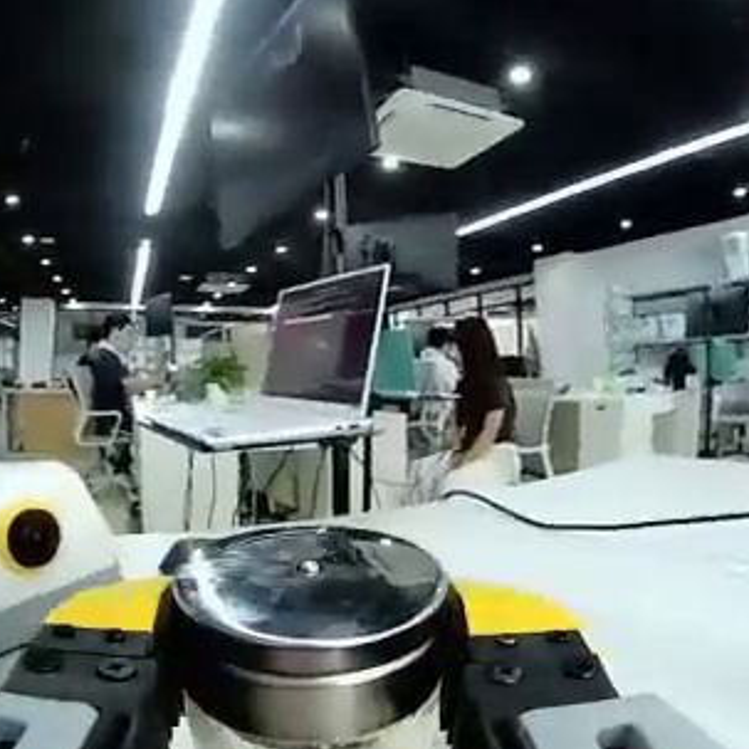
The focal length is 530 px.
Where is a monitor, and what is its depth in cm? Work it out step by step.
Position in the image: (325, 320)
Edges: (316, 399), (334, 277)
Apparent span = √((334 − 316)² + (399 − 277)²) = 123 px
Real span ≈ 21.7 cm
Distance = focal length × real span / apparent span = 530 × 21.7 / 123 = 93.5 cm
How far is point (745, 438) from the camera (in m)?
3.061
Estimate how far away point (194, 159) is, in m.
4.133
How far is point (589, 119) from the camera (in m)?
3.339
